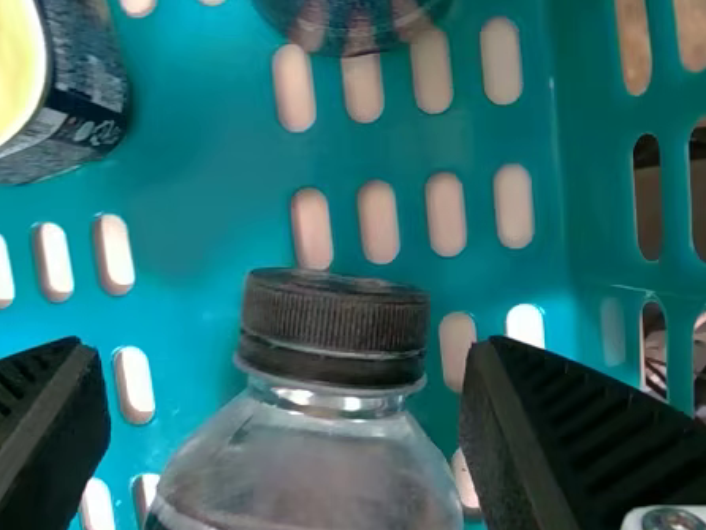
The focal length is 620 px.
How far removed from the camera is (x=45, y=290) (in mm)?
172

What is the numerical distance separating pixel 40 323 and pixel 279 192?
7.9 centimetres

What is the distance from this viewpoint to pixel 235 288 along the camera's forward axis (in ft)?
0.556

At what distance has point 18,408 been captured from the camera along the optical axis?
0.093 meters

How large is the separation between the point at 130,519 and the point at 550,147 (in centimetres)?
15.8

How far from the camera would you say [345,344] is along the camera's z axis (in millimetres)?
115

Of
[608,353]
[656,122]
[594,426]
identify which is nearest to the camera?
[594,426]

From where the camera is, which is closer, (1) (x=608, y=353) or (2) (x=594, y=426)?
(2) (x=594, y=426)

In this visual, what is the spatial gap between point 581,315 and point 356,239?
0.062 metres

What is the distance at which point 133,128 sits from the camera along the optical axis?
0.166 metres

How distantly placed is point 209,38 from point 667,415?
138 millimetres

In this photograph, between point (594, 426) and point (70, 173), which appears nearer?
point (594, 426)

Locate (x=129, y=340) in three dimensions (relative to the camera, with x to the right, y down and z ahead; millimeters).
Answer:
(-64, 22, 172)

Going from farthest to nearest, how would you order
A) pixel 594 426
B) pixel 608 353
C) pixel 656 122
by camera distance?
pixel 608 353, pixel 656 122, pixel 594 426

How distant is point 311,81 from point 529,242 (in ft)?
0.234

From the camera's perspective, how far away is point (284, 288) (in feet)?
0.389

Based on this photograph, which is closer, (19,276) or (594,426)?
(594,426)

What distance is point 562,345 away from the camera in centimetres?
16.5

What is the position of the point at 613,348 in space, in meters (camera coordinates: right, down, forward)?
(0.064, 0.021, 0.154)

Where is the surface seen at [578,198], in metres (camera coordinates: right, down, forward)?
(0.056, -0.016, 0.158)

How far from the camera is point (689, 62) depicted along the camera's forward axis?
4.66 inches

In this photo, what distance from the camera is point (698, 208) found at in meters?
0.120

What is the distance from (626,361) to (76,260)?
147mm
